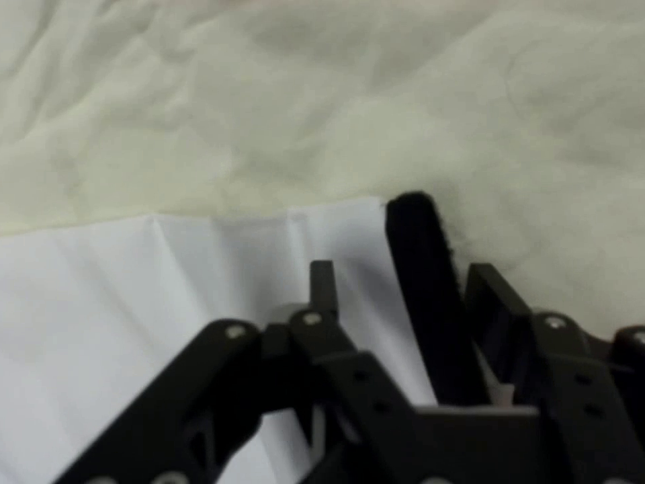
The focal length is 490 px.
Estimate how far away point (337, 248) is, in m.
0.177
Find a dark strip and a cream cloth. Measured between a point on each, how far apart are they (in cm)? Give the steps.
Dark strip: at (431, 296), depth ~ 15.8 cm
Cream cloth: at (288, 114), depth ~ 17.7 cm
Difference in the image plane ~ 7.9 cm
Depth difference = 17.7 - 15.8 = 1.9 cm
Straight-line distance = sqrt(difference in the image plane**2 + depth difference**2) = sqrt(7.9**2 + 1.9**2) = 8.1 cm
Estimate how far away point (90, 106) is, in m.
0.203
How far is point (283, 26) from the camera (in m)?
0.171
